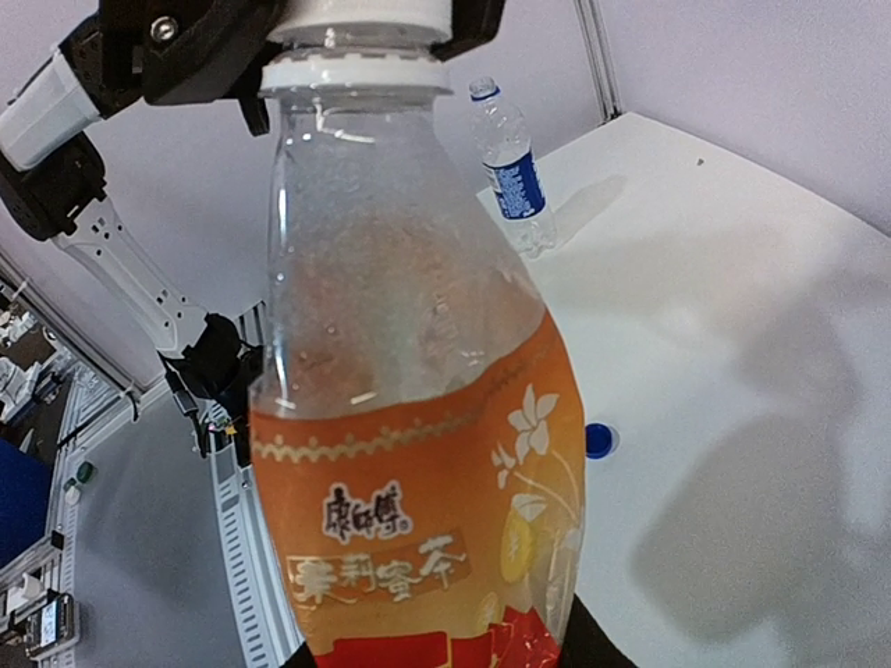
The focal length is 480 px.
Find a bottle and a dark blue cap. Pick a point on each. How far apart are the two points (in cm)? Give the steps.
Bottle: at (503, 138), depth ≈ 47.1 cm
Dark blue cap: at (599, 434), depth ≈ 40.1 cm
Difference across the image ≈ 30.5 cm
Depth difference = 47.1 - 40.1 = 7.0 cm
Straight-line distance = √(difference across the image² + depth difference²) = √(30.5² + 7.0²) = 31.3 cm
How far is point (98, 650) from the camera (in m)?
0.407
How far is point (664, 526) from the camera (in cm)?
33.1
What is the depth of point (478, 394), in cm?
6.1
